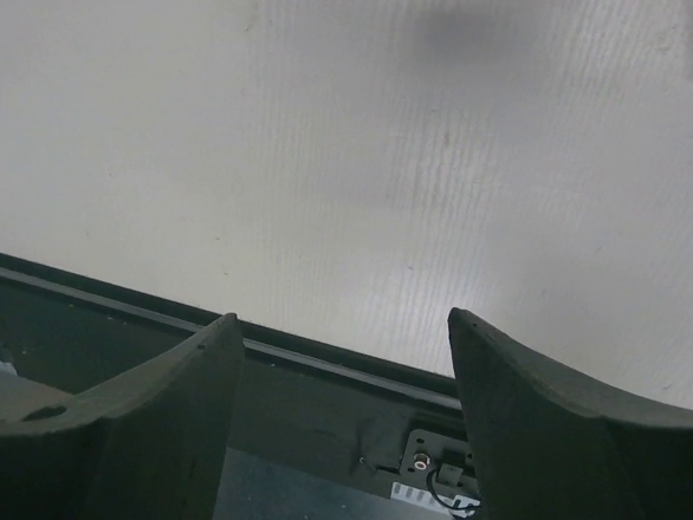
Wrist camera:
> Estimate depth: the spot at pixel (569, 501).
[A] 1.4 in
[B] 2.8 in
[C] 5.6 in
B
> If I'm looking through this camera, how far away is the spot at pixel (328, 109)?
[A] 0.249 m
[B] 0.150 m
A
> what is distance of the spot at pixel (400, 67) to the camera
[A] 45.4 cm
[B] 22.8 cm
B
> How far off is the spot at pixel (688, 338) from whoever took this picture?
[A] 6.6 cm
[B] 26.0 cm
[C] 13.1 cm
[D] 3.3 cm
B
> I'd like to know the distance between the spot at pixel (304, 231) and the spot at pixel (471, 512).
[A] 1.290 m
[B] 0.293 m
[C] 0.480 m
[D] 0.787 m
B
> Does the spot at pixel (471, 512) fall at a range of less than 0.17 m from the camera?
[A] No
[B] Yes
A
